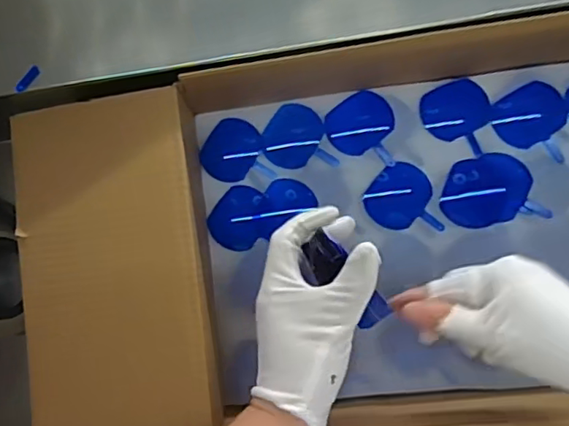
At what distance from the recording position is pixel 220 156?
1.754 ft

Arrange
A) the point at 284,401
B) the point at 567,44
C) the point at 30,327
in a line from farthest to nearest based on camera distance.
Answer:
1. the point at 567,44
2. the point at 30,327
3. the point at 284,401

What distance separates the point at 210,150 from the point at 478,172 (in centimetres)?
23.7

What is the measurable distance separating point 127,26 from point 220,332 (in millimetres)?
747

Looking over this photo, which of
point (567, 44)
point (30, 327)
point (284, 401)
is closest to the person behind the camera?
point (284, 401)

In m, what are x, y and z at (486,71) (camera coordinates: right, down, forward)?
(0.174, -0.127, 0.539)

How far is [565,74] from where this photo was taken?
21.33 inches

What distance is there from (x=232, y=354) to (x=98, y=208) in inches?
7.16

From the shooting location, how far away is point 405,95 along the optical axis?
537 millimetres

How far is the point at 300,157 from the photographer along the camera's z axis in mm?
538

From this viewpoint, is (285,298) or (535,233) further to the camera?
(535,233)

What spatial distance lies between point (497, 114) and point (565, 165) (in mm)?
69

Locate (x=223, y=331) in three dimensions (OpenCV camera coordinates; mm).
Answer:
(-59, 108, 522)

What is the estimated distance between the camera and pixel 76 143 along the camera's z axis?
442mm

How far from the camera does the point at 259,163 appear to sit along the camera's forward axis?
0.53m

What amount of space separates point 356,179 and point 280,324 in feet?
0.65

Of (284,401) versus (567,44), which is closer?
(284,401)

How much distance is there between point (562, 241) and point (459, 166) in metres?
0.10

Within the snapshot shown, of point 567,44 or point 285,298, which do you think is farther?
point 567,44

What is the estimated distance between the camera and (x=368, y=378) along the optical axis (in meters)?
0.54

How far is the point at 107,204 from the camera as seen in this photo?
45.4cm

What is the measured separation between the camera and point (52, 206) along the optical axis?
43.8 cm

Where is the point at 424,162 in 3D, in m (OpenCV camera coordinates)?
(0.120, -0.046, 0.537)
